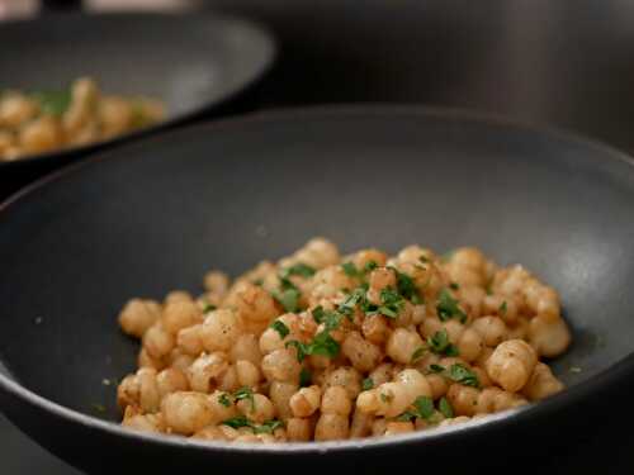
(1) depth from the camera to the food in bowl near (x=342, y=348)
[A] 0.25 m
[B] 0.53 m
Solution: B
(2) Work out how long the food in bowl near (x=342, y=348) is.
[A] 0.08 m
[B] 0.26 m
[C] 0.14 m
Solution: C
